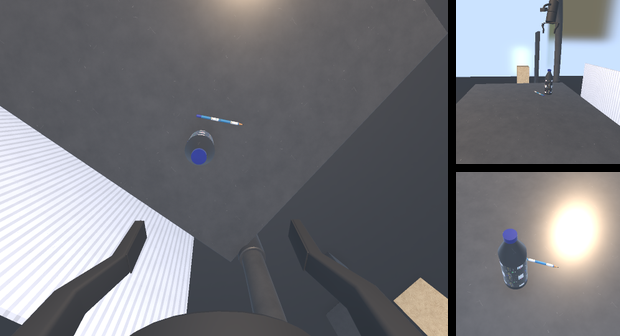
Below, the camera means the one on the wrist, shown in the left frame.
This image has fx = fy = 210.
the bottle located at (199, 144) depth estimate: 436 mm
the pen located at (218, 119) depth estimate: 588 mm
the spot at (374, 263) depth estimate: 1903 mm
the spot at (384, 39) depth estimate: 575 mm
